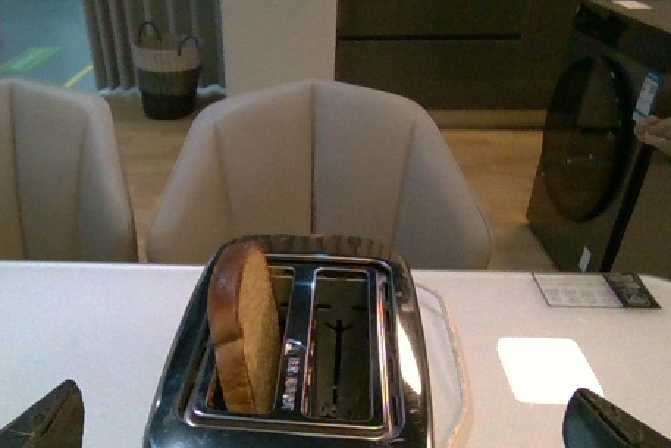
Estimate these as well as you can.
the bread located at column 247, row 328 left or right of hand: left
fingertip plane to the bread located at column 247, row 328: 8 inches
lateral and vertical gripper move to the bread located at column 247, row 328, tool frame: left: 1 inch / down: 5 inches
